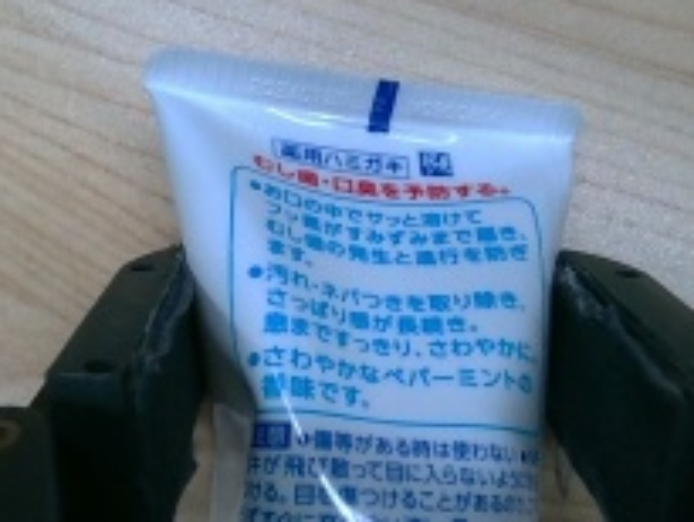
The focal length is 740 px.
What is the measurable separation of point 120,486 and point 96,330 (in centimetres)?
1.5

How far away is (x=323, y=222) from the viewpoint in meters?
0.08

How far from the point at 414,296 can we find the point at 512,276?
0.039ft

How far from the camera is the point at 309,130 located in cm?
8.3

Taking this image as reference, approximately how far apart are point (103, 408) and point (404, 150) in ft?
0.14

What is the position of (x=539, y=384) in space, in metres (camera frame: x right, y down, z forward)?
(0.020, 0.013, 0.079)

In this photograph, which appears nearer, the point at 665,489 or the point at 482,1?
the point at 665,489

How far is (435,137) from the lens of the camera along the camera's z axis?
85mm

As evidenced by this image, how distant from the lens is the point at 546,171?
0.286 ft

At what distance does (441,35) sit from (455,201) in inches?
1.79

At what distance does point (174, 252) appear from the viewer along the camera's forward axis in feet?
0.29

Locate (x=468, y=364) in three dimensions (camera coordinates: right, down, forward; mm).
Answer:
(12, 10, 74)

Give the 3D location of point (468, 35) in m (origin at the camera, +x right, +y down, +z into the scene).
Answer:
(0.019, -0.035, 0.118)

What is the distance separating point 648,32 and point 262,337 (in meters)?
0.09

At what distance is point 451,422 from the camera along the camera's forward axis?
7.2 cm

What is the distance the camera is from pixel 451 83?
0.12 metres

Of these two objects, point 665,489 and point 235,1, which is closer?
point 665,489

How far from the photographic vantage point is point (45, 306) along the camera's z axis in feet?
0.35

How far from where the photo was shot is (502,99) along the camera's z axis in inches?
3.62

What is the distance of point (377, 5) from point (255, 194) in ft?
0.17

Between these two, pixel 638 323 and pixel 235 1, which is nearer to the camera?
pixel 638 323
